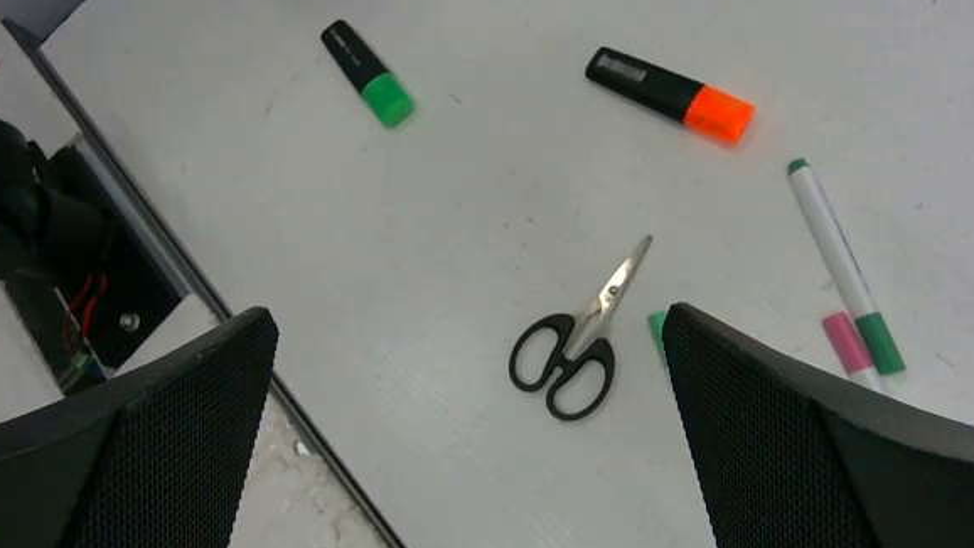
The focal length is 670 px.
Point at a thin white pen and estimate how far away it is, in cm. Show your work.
Location: (843, 258)
Opposite edges: (794, 163), (893, 373)
Size in pixels = √((893 - 794)² + (373 - 163)²) = 232 px
Physical size ≈ 12.1 cm
Distance = focal length · physical size / size in pixels = 670 · 12.1 / 232 = 34.9 cm
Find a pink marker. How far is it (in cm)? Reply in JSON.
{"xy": [846, 343], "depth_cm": 33.6}
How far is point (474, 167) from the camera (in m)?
0.44
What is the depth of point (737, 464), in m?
0.11
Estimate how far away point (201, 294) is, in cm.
47.1
